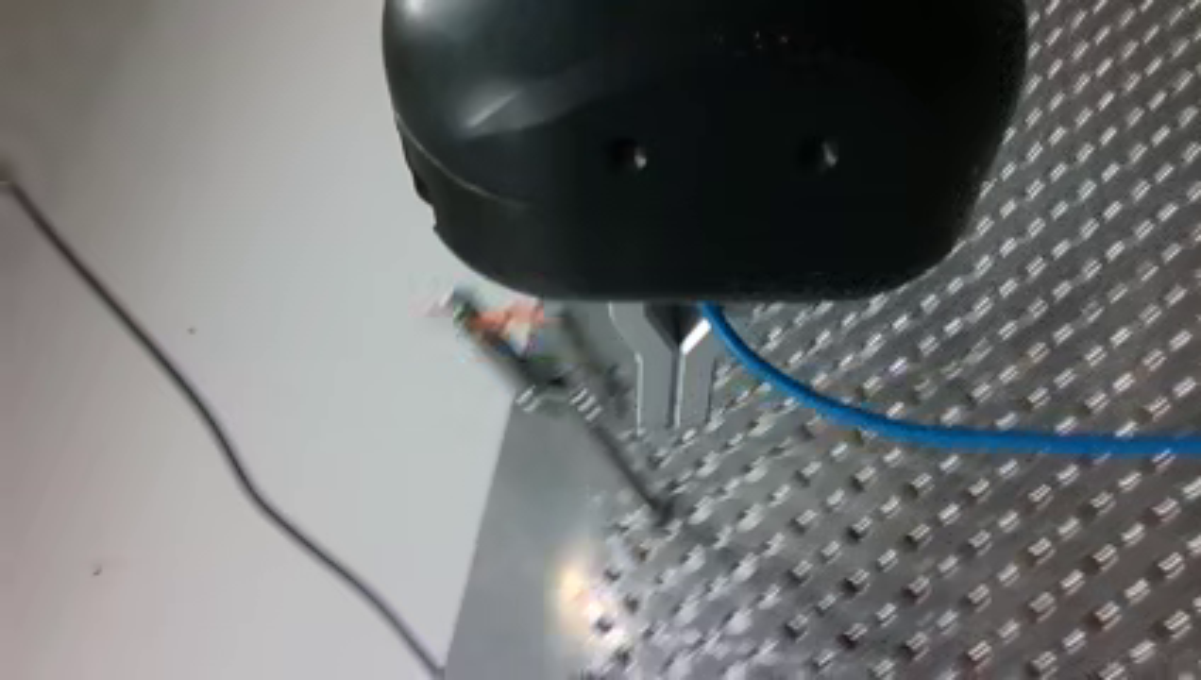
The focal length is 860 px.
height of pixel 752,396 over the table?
0.0 centimetres.
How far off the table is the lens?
32.8 centimetres.
